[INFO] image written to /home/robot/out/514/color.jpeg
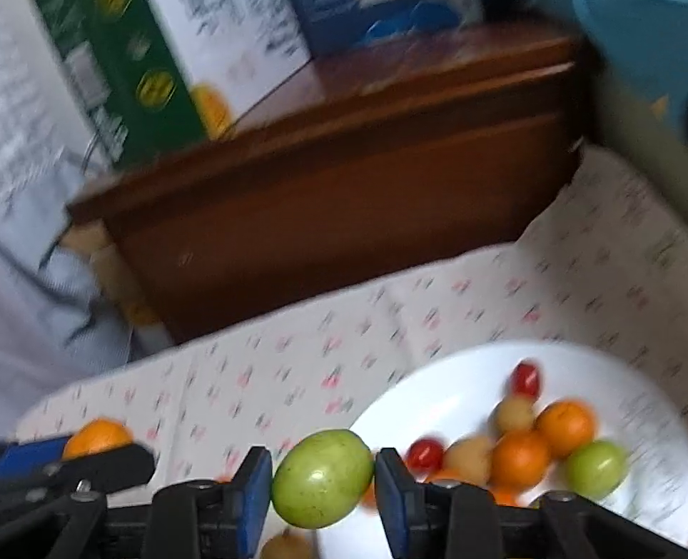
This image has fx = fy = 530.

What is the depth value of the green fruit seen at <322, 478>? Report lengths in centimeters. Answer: 13.4
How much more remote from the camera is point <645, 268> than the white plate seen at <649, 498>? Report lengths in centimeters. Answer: 8.8
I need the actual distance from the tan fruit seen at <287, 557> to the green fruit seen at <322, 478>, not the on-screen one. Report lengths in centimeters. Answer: 15.2
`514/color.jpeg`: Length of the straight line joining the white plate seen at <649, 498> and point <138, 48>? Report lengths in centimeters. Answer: 46.5
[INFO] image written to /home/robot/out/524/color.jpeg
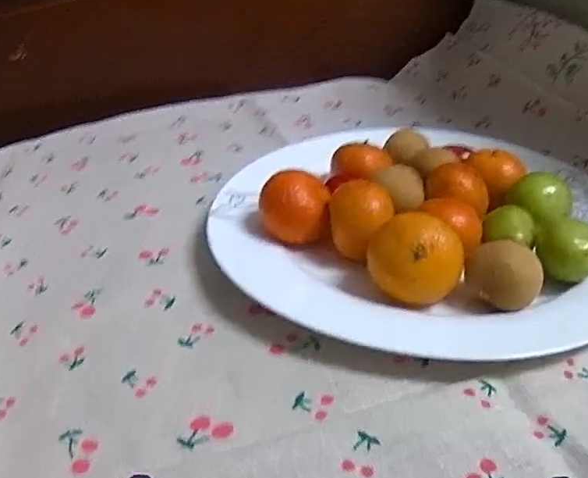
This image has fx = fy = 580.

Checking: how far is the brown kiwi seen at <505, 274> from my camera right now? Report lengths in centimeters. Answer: 19.9
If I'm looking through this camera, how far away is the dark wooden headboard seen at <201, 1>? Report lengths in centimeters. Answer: 43.5
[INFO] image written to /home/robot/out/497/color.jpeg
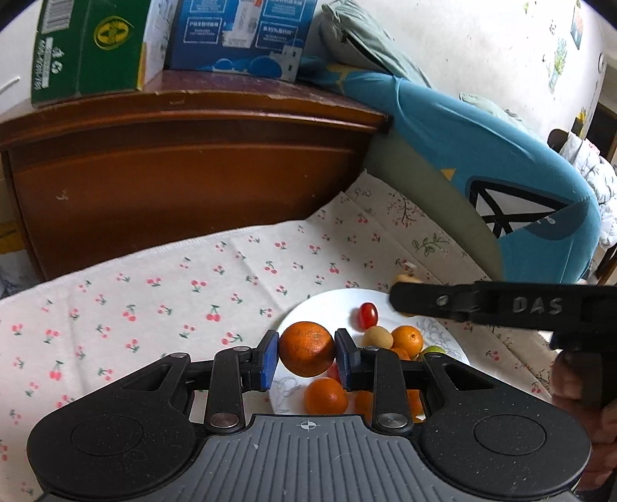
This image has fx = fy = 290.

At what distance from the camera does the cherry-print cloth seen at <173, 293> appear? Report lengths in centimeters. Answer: 24.9
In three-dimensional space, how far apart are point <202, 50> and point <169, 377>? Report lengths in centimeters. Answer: 52.8
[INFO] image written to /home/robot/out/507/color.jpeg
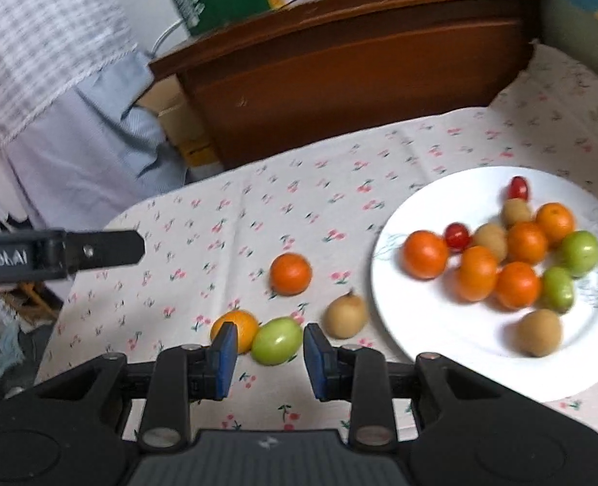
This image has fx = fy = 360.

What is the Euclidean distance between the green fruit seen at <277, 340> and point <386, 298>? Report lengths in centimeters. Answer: 7.6
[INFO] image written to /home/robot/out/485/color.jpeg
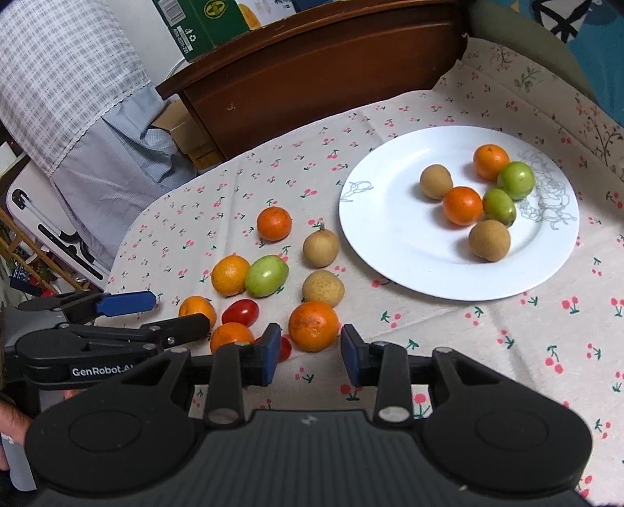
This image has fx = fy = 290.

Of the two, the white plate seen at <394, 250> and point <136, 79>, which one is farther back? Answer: point <136, 79>
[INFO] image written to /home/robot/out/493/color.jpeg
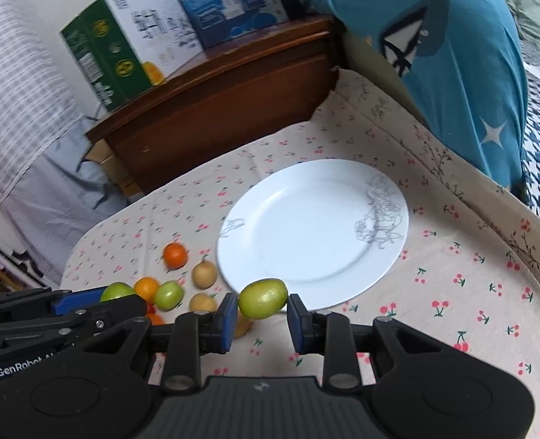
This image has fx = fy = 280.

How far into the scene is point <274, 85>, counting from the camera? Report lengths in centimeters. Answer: 42.8
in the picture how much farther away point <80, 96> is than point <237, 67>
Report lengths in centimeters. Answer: 32.9
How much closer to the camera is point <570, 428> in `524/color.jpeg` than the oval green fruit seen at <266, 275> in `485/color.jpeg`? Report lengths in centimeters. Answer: 6.0
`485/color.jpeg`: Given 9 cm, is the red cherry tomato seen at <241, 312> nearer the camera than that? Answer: No.
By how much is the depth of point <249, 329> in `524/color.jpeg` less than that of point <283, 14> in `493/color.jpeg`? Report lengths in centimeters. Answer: 26.9
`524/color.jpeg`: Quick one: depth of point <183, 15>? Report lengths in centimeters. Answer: 43.8
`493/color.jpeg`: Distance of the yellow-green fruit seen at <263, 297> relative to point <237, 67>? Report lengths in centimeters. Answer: 38.7
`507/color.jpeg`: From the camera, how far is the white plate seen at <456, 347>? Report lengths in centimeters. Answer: 19.3
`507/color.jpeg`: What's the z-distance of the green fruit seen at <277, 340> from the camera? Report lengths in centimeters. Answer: 22.8
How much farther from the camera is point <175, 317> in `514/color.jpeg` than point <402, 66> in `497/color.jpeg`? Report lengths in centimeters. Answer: 17.6
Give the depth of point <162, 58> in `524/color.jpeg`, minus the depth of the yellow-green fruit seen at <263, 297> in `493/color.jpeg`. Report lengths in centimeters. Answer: 31.1
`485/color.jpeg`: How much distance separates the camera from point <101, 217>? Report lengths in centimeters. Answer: 58.5
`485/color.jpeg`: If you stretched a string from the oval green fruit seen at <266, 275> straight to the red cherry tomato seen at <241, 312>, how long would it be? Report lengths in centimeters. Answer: 3.4
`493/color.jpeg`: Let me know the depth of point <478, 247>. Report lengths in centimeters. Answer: 20.1
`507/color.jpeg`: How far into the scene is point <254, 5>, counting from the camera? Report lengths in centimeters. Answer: 33.2
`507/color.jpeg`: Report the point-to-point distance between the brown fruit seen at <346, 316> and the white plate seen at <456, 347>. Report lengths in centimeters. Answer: 7.3
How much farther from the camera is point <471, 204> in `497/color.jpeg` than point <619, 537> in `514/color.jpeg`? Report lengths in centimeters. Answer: 20.3
